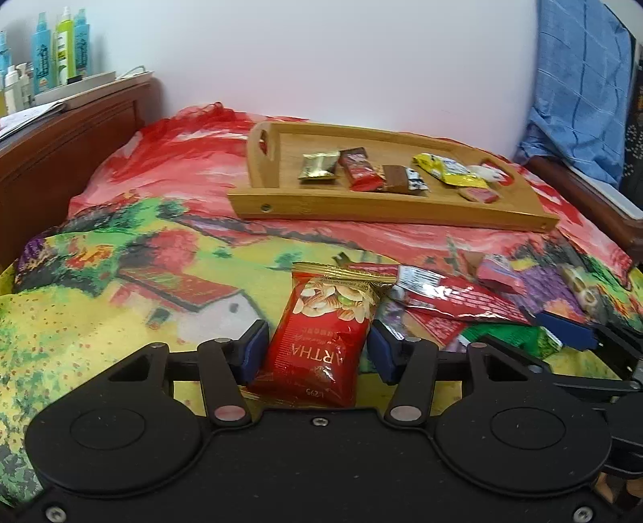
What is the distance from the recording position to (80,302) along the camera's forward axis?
0.550 ft

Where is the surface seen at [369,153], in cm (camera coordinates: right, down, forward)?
(6.9, -14.0, 39.9)

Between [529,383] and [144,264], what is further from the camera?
[144,264]

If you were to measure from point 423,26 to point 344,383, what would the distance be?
0.717 m

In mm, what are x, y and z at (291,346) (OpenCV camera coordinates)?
(-12, 38, 120)

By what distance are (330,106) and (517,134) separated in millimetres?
534

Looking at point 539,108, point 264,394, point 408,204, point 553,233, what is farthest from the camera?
point 539,108

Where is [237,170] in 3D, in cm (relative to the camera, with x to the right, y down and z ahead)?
(-9.5, -9.5, 32.8)

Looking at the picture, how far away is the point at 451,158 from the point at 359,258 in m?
0.348

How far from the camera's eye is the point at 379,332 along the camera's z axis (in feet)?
0.398

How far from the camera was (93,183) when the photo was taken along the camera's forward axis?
0.335m

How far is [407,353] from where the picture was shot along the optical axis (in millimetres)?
99

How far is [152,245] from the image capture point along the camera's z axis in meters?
0.221

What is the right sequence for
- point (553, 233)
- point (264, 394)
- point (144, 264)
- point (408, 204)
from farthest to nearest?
point (553, 233) > point (408, 204) > point (144, 264) > point (264, 394)

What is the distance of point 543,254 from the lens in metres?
0.265

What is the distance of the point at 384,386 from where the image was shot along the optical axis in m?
0.150

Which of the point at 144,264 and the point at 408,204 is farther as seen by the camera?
the point at 408,204

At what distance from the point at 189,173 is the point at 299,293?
254 mm

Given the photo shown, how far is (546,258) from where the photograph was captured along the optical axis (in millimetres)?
260

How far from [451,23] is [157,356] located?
781 mm

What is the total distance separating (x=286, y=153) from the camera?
36.6 centimetres

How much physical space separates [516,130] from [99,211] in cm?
92.9
